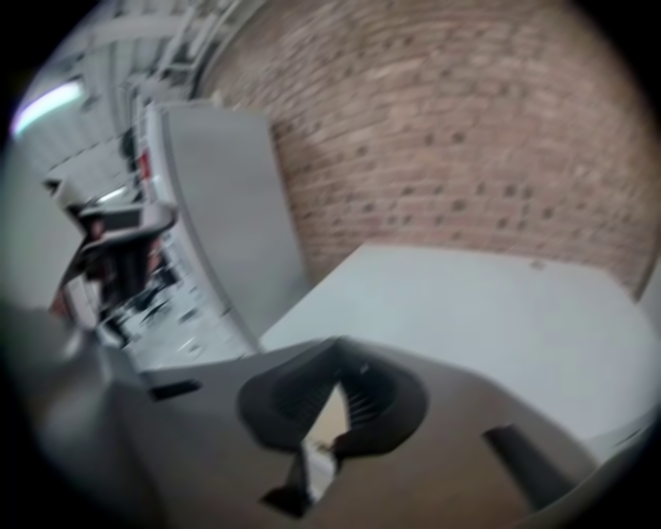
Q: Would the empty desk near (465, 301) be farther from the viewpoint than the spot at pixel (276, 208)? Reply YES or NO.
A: NO
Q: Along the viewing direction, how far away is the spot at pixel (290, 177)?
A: 76.3 cm
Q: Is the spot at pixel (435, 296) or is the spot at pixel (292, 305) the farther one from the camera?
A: the spot at pixel (292, 305)
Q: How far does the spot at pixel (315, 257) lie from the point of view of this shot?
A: 96.1 cm
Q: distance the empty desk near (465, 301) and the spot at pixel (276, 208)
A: 81.9 cm
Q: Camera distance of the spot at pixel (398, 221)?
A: 60.4 cm
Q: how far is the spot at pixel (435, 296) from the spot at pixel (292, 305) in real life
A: 75.4 cm
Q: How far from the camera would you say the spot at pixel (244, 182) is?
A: 55.9 cm
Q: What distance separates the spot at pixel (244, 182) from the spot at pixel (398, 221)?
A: 66.7 cm
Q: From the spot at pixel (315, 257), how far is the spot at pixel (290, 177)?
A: 48.9 cm
